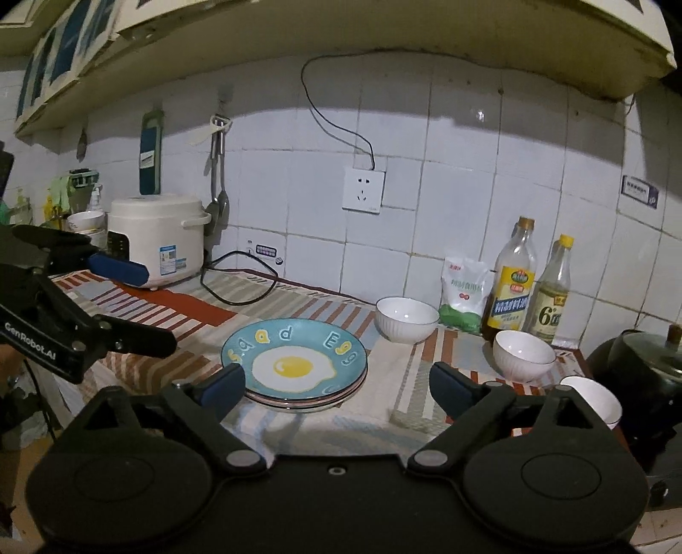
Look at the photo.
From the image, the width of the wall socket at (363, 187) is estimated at 85 millimeters.
